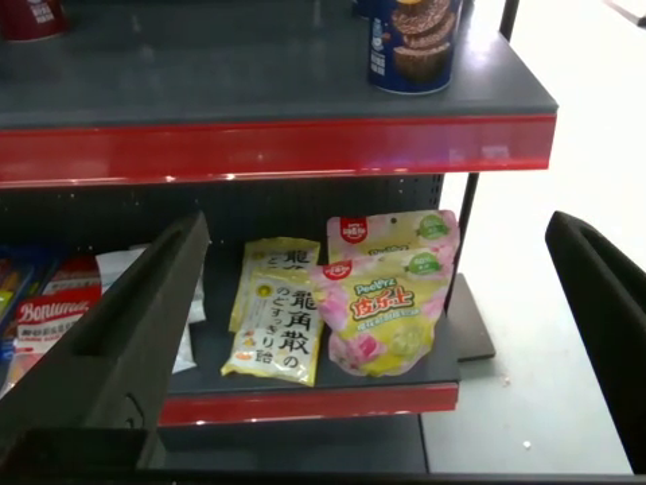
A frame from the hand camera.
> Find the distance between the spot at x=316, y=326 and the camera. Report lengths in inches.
Depth: 26.8 in.
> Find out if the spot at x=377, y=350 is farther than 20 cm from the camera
Yes.
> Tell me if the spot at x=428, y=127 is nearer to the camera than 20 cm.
No.
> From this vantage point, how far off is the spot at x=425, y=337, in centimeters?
It's roughly 62.1 cm from the lens.
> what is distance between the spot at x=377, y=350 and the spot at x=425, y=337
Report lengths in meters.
Estimated: 0.075 m.
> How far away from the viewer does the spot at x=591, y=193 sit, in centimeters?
176.8 cm from the camera.
